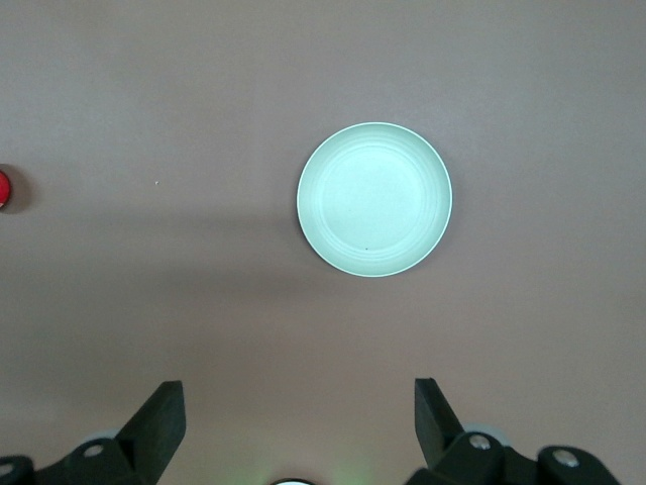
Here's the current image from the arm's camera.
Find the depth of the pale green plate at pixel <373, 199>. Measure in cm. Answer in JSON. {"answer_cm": 58.6}
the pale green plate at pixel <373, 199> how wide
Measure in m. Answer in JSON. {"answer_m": 0.226}
